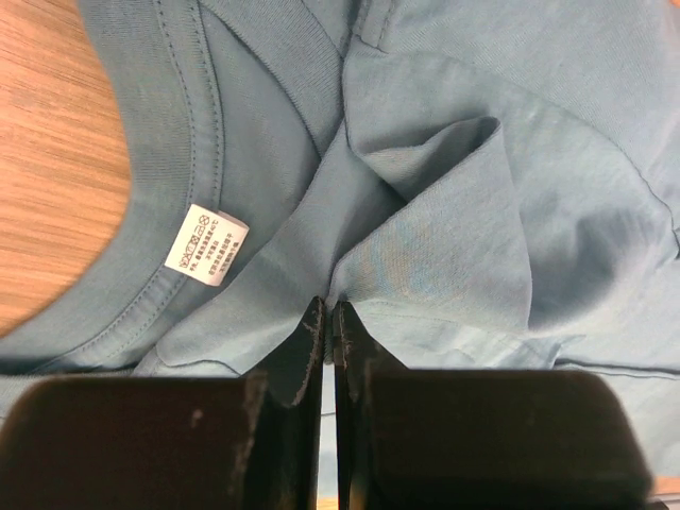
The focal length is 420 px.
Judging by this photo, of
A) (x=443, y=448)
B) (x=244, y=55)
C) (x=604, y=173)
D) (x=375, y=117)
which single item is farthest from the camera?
(x=604, y=173)

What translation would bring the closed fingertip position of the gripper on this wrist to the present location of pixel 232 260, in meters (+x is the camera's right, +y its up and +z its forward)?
(-0.037, 0.017, 0.006)

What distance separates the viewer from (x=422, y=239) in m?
0.151

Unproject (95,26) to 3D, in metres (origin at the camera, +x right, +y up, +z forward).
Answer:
(-0.065, 0.061, 0.109)

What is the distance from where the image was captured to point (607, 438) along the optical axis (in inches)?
1.23

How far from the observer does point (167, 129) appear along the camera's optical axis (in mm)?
127

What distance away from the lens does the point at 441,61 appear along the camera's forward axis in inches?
5.41

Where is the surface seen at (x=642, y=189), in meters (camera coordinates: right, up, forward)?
(0.147, 0.033, 0.201)

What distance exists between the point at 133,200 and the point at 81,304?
4.5 centimetres

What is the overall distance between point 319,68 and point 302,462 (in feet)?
0.373

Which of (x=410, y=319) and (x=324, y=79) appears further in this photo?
(x=410, y=319)

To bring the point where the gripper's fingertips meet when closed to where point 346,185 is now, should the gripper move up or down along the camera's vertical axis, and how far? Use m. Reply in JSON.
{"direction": "up", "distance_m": 0.045}

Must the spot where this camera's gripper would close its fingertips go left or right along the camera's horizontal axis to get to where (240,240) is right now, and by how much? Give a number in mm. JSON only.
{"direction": "left", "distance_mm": 33}

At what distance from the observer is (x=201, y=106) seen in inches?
4.95

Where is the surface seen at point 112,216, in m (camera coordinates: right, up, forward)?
(-0.075, 0.014, 0.136)

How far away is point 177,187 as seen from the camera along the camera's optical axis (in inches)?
5.37

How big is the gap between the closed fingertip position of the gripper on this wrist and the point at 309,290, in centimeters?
1.6

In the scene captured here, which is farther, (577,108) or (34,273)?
(577,108)

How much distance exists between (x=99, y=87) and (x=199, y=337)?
9.4 centimetres

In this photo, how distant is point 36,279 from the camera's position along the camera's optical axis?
5.46 inches

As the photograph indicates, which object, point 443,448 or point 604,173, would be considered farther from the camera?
point 604,173

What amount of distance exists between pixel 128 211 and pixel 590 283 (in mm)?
206

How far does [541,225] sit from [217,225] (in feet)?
0.480

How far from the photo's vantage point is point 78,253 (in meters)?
0.139

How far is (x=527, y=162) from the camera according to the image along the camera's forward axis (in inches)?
6.76

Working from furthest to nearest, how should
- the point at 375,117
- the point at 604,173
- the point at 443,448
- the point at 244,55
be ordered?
the point at 604,173 > the point at 375,117 > the point at 244,55 > the point at 443,448

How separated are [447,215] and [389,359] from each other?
0.076 meters
